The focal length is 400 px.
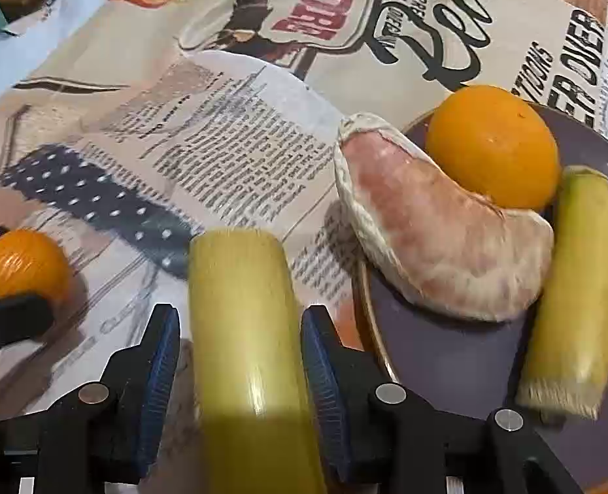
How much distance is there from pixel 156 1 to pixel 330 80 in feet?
0.621

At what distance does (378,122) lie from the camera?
12.9 centimetres

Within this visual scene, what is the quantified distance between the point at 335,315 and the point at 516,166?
9.1 cm

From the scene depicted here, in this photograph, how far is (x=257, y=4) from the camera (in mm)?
251

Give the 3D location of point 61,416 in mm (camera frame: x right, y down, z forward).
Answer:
(-46, 35, 65)

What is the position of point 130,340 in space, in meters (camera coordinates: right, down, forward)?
(-0.064, 0.036, 0.139)

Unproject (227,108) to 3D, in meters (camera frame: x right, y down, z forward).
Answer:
(-0.038, -0.070, 0.194)

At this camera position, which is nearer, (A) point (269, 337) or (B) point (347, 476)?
(B) point (347, 476)

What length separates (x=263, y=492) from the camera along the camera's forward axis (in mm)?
98

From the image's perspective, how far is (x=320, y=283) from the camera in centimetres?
15.9

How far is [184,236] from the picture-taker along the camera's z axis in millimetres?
159

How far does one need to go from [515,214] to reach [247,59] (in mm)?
160

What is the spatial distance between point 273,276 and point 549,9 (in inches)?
15.56

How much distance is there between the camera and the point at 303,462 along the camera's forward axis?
0.340 ft

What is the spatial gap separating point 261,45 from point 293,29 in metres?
0.029

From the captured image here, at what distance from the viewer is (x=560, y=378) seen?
0.371 ft

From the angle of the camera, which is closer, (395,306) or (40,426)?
(40,426)

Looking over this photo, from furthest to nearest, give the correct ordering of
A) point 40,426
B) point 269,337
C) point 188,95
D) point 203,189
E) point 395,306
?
point 188,95, point 203,189, point 395,306, point 269,337, point 40,426

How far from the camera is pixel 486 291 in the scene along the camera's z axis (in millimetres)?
135

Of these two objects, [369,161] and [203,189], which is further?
[203,189]

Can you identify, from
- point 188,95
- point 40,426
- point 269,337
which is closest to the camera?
point 40,426

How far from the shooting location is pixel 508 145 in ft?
0.455

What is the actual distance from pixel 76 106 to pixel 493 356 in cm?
28.5
